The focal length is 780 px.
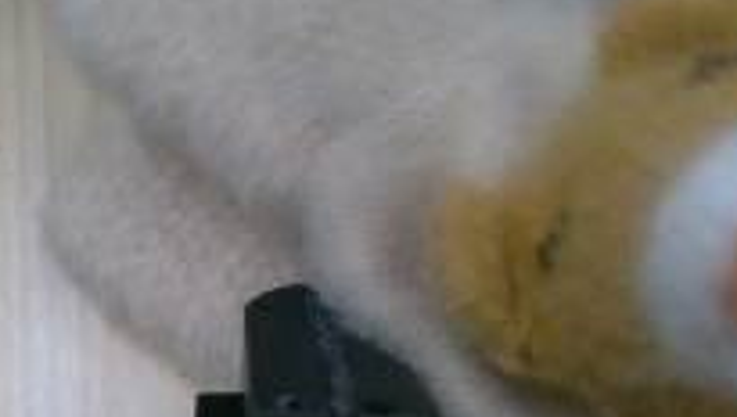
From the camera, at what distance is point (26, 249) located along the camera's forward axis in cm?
12.7

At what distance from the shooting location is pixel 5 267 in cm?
12.6

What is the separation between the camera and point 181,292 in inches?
4.73

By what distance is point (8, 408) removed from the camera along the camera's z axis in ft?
0.372

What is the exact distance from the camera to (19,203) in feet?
0.433

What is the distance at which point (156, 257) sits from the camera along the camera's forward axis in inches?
4.82

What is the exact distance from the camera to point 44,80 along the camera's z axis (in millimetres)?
146

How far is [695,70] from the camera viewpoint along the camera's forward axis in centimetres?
8.1

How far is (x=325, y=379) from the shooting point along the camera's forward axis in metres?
0.079
